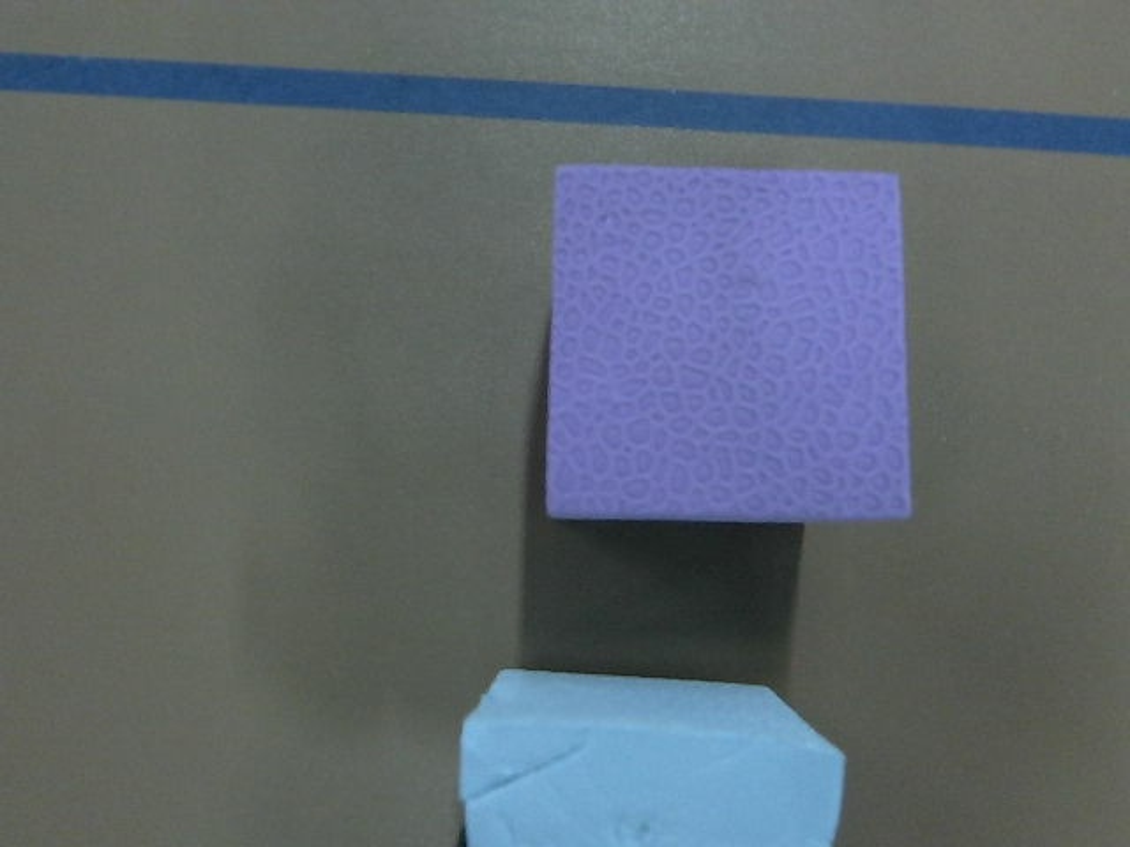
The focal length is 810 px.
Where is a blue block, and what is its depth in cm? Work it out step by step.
Pixel: (578, 759)
Endpoints: (463, 758), (843, 758)
Span in pixels = 843 - 463 = 380 px
Real span ≈ 6.0 cm
Distance = focal length × real span / span in pixels = 810 × 6.0 / 380 = 12.8 cm
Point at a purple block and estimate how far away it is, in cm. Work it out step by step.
Pixel: (728, 348)
Endpoints: (551, 341), (904, 347)
Span in pixels = √((904 - 551)² + (347 - 341)²) = 353 px
Real span ≈ 6.0 cm
Distance = focal length × real span / span in pixels = 810 × 6.0 / 353 = 13.8 cm
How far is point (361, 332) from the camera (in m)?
0.198
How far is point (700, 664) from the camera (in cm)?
19.0
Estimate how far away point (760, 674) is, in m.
0.190
